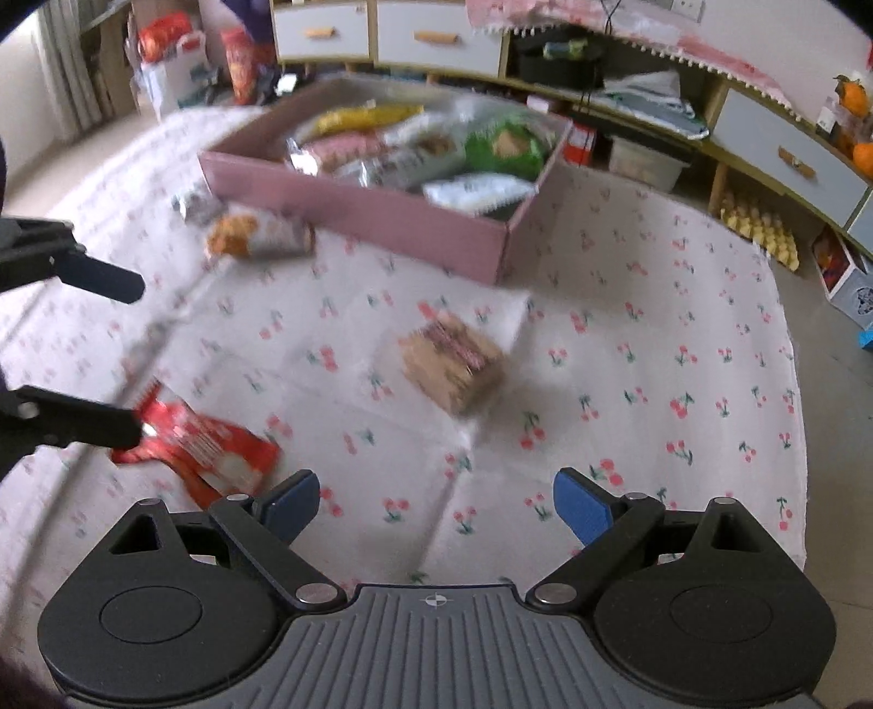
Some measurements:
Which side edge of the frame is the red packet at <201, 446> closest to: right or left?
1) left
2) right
1
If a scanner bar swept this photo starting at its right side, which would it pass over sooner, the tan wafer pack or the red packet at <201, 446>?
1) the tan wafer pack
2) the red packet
1
